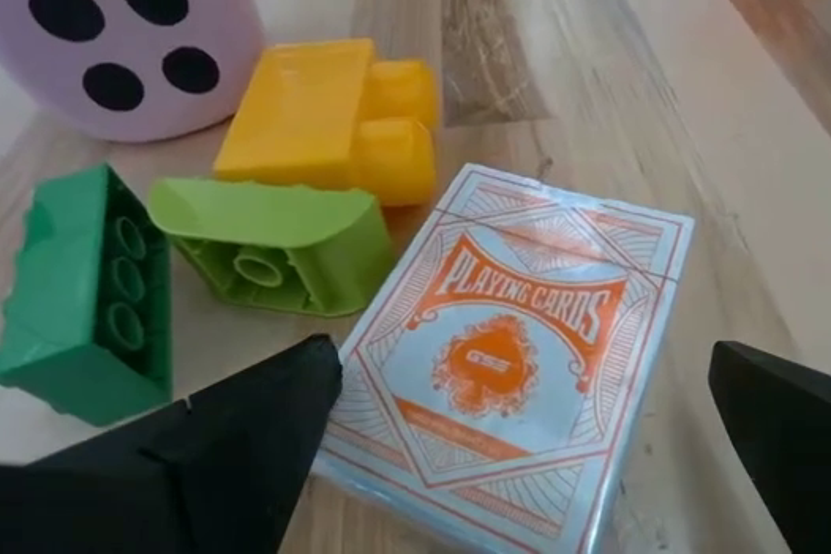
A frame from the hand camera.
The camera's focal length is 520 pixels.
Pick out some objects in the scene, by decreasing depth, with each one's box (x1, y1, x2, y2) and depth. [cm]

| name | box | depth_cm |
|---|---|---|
| yellow toy block | [215, 39, 438, 205] | 14.9 |
| light green toy block | [149, 178, 395, 316] | 12.3 |
| orange playing card box | [318, 166, 694, 552] | 10.9 |

